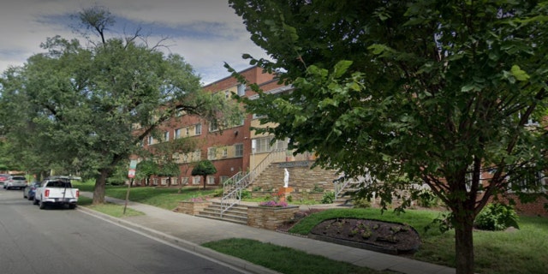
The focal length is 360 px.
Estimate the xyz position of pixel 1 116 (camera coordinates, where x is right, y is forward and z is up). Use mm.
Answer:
(-22900, 30031, 1762)

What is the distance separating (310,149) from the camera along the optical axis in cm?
441

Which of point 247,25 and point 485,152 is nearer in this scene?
point 485,152

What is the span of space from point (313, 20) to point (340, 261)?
18.3 ft

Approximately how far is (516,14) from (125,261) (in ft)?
27.4

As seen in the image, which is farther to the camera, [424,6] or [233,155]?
[233,155]

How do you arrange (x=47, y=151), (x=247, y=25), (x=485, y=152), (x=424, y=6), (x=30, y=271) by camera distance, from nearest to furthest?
(x=424, y=6)
(x=485, y=152)
(x=247, y=25)
(x=30, y=271)
(x=47, y=151)

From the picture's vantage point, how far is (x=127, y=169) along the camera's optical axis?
21.2 meters

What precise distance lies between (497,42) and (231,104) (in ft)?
73.3

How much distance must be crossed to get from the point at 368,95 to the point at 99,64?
2013 cm

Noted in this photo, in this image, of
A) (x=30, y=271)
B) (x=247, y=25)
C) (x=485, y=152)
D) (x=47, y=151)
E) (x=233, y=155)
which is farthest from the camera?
(x=233, y=155)

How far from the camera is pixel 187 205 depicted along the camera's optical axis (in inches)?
710

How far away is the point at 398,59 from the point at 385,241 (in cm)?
678

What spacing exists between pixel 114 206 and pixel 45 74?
8.37 meters

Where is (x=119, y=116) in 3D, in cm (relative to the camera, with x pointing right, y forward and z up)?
(-841, 1947, 114)

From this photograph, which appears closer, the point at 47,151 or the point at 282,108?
the point at 282,108

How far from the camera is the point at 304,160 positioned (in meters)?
22.7

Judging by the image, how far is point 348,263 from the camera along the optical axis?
310 inches

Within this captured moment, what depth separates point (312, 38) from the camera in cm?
488

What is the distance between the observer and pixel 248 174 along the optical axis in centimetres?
2453

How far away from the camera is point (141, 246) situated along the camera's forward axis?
10.1 metres

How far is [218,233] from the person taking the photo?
11969 millimetres

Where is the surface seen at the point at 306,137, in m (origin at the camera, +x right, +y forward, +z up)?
(0.40, 4.30, -0.01)
